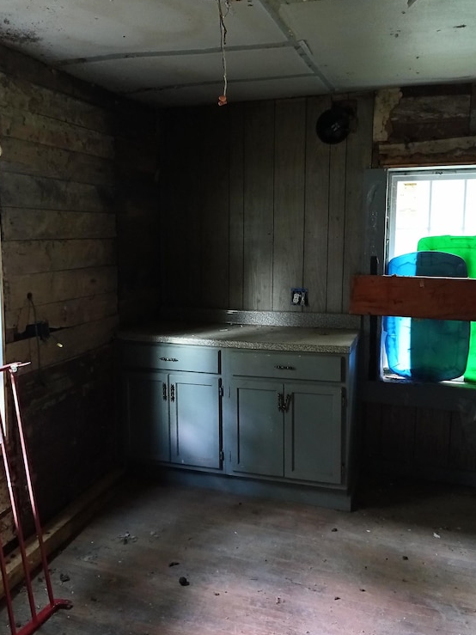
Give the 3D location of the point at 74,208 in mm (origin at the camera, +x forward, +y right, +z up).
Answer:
(2861, -873, 583)

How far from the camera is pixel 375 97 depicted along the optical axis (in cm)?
315

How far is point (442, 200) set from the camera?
314 centimetres

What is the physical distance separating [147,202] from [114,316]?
32.6 inches

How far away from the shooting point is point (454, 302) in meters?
2.96

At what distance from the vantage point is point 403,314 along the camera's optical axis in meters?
3.06

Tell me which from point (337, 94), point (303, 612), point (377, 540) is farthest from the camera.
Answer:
point (337, 94)

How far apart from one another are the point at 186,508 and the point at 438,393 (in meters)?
1.62

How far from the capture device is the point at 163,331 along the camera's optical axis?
3.31m

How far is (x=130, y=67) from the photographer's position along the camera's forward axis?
104 inches

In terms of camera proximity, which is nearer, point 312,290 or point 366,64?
point 366,64

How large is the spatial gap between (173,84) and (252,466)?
2197 mm

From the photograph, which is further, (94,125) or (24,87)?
(94,125)

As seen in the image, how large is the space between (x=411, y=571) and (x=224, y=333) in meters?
1.57

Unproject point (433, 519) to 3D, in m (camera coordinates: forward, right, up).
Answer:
(2.92, 1.05, -1.08)

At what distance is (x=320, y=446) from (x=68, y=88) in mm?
2320

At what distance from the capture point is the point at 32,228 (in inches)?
100

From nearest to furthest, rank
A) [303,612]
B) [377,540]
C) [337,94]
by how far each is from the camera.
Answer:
[303,612]
[377,540]
[337,94]

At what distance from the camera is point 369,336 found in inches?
132

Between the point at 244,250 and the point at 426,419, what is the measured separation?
5.12 ft

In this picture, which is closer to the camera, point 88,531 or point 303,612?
point 303,612

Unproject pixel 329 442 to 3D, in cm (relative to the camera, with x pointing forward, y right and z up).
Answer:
(295, 50, -68)

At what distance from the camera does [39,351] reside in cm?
265
